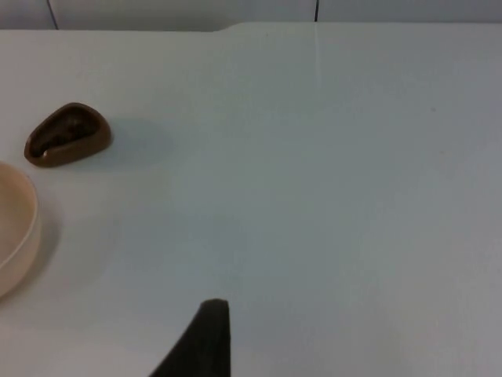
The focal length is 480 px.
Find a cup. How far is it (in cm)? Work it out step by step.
Pixel: (67, 133)
Edge pixels: (24, 151), (104, 119)
Apparent size = sqrt((104 - 24)**2 + (151 - 119)**2) = 86 px
Actual size ~ 9.0 cm
Depth = focal length * actual size / apparent size = 480 * 9.0 / 86 = 50.2 cm
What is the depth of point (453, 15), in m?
0.722
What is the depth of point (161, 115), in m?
0.587
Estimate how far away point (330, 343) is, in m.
0.395
